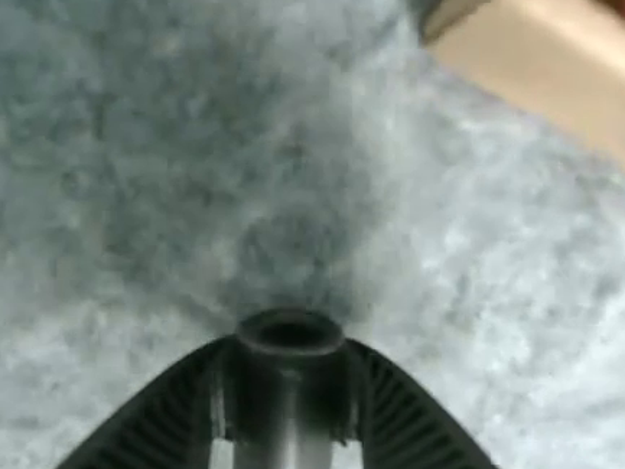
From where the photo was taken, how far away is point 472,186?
4.95 inches

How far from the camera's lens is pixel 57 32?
0.121 m

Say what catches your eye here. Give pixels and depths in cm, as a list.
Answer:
- empty sleeve (280, 436): 11.0 cm

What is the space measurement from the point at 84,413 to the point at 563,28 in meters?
0.113

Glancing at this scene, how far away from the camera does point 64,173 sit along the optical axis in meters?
0.125

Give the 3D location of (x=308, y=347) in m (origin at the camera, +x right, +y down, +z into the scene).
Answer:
(-0.001, 0.019, 0.110)

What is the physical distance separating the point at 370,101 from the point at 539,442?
7.8 cm

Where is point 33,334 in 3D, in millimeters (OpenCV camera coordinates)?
(-56, 20, 131)

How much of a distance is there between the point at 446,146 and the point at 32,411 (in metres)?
0.099

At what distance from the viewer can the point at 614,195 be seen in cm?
12.6

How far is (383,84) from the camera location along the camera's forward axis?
12.3cm

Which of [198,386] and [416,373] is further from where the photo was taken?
[416,373]

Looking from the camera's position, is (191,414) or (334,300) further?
(334,300)

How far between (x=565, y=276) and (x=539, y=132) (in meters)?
0.029

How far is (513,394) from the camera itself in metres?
0.133

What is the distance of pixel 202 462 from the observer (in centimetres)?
9.8

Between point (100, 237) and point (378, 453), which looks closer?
point (378, 453)

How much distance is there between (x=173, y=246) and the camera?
12.8 centimetres
